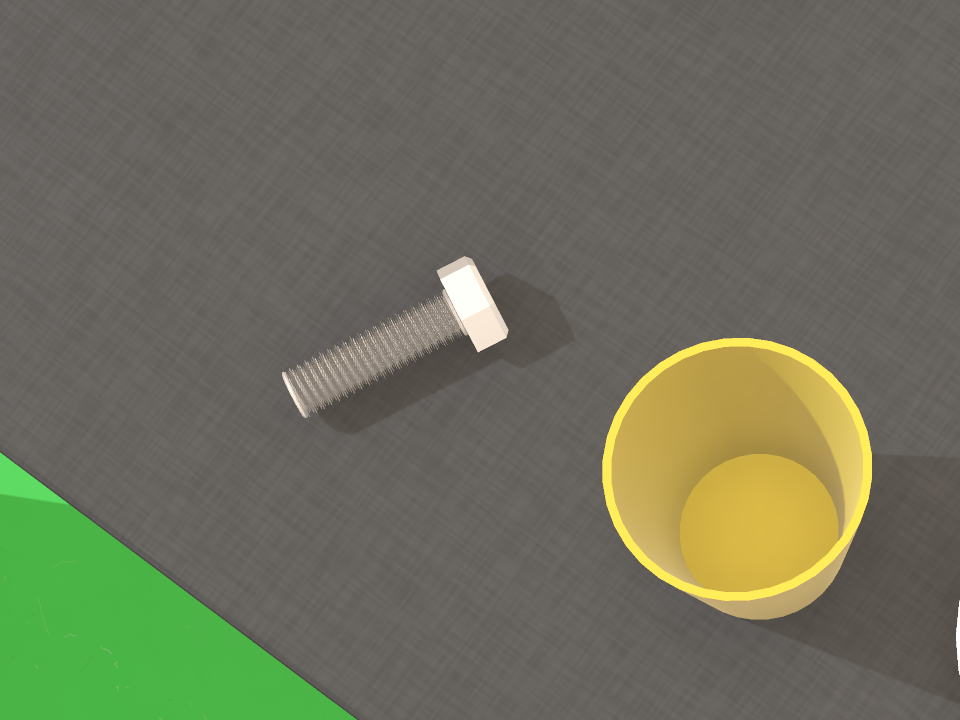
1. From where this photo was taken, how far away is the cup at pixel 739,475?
Its depth is about 1.34 metres.
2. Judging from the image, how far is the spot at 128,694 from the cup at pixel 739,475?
They're about 0.75 metres apart.
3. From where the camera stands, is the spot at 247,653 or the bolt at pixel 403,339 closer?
Going with the bolt at pixel 403,339.
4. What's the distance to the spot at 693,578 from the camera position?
The spot at 693,578 sits about 1.33 metres away.
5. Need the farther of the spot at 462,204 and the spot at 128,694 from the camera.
The spot at 128,694 lies farther out.
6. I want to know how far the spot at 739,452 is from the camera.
Roughly 1.34 metres from the viewpoint.
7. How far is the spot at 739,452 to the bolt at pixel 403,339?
Around 0.13 metres, point to point.
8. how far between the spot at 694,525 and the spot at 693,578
Just about 0.02 metres.
